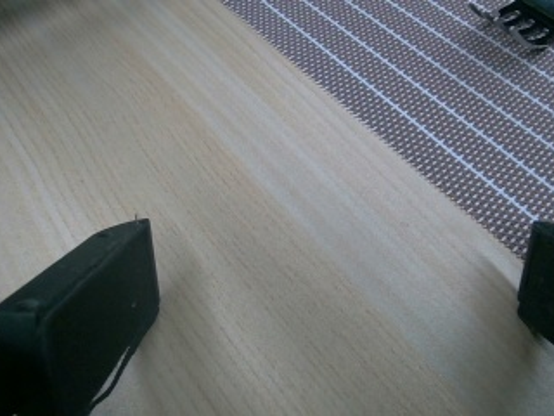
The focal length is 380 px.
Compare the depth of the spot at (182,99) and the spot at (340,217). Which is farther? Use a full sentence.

In this photo, of the spot at (182,99) and the spot at (340,217), the more distant one is the spot at (182,99).

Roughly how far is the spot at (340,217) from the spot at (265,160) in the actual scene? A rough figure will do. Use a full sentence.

Taking depth into account, the spot at (340,217) and the spot at (265,160) are 29 millimetres apart.

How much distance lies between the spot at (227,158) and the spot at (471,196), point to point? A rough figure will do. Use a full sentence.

The real-world distance between the spot at (227,158) and the spot at (471,196) is approximately 73 millimetres.

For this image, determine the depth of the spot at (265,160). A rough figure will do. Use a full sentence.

Seen from the camera, the spot at (265,160) lies at a depth of 115 millimetres.

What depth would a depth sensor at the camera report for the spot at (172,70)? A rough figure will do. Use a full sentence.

The depth of the spot at (172,70) is 134 millimetres.

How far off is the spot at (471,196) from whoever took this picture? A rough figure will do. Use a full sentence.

From where the picture was taken, the spot at (471,196) is about 105 millimetres away.

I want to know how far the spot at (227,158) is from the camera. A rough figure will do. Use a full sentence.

From the lens, the spot at (227,158) is about 116 millimetres away.

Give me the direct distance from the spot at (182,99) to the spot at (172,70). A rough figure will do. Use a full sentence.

The distance of the spot at (182,99) from the spot at (172,70) is about 15 millimetres.

